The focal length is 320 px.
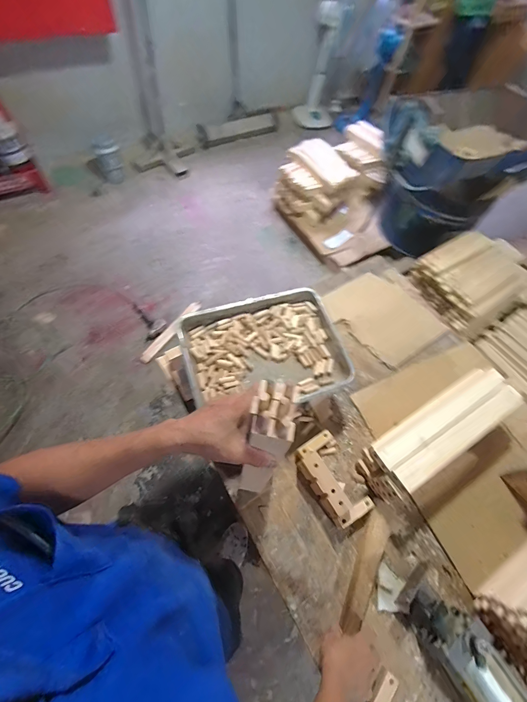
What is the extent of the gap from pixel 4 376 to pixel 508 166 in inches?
108.04

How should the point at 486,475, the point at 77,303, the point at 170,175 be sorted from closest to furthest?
the point at 486,475 < the point at 77,303 < the point at 170,175

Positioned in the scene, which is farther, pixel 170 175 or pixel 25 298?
pixel 170 175

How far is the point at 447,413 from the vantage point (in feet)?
2.53

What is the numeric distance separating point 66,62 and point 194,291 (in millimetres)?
1262

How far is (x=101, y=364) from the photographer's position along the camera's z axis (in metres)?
1.57

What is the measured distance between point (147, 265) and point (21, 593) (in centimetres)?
190.2

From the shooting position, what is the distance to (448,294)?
1515 millimetres

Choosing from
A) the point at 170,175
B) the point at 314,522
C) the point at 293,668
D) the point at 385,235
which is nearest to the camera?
the point at 314,522

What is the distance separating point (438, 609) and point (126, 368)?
1.47 m

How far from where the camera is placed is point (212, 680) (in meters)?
0.30

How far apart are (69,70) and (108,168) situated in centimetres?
54.0

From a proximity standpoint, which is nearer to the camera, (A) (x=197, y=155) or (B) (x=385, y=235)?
(B) (x=385, y=235)

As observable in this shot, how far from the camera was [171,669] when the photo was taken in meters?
0.27

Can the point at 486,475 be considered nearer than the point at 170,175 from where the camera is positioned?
Yes

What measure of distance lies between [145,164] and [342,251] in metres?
1.50

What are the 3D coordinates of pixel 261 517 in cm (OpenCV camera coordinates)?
(-0.5, 38.4, 74.0)

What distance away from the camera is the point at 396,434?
0.74 metres

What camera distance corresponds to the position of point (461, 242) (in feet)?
5.30

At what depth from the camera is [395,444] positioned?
2.374ft

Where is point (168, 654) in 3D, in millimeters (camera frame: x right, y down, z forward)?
(-83, 265, 280)

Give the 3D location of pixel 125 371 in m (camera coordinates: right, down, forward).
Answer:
(-0.681, 0.102, 1.584)

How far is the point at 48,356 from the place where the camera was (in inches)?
62.32
